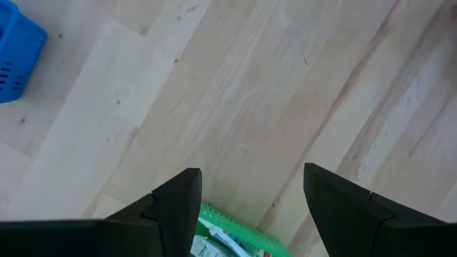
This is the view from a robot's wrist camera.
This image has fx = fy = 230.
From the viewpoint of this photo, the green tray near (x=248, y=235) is 25 centimeters away.
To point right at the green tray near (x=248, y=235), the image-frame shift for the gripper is down.
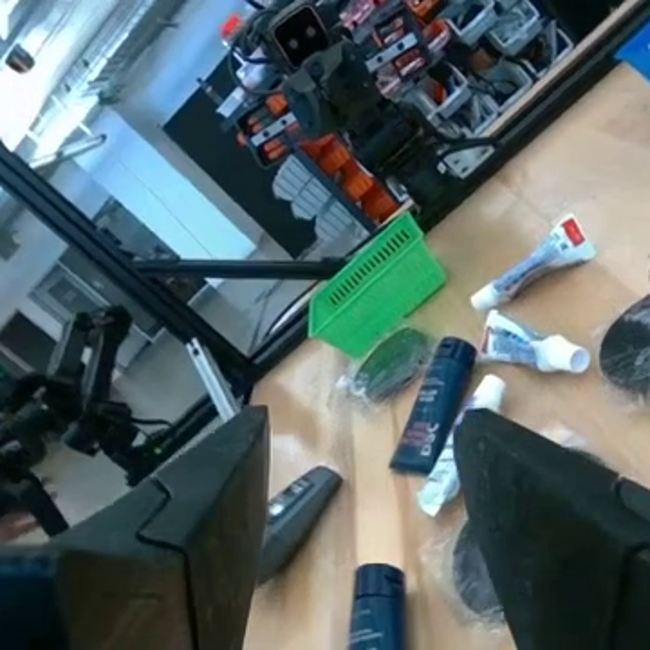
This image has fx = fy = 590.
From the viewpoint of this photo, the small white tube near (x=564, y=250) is 43 centimeters away.
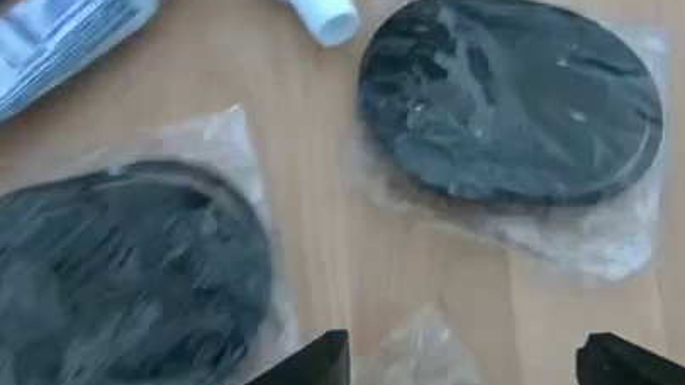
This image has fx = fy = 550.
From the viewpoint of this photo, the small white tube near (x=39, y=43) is 15 centimeters away.
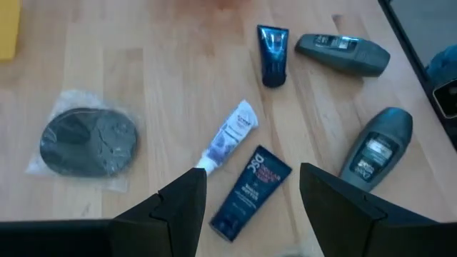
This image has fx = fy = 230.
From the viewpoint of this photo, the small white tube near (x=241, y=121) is 26 centimeters away.
